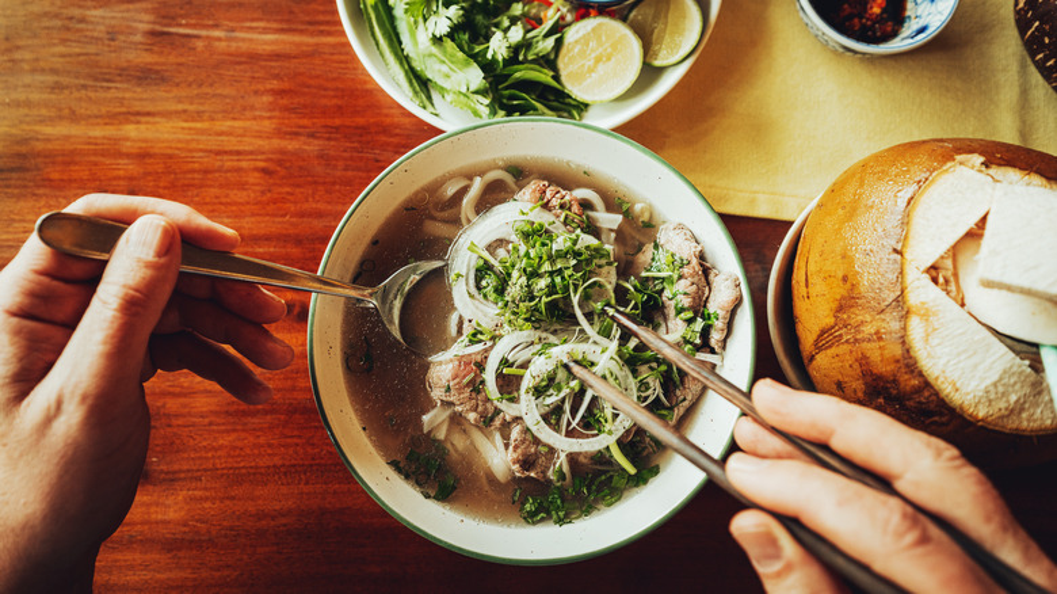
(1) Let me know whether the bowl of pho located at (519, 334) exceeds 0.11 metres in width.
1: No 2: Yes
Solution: 2
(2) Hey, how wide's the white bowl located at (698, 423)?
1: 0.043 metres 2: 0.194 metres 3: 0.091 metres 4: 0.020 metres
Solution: 2
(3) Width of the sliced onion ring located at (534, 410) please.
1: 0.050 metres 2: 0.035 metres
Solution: 1
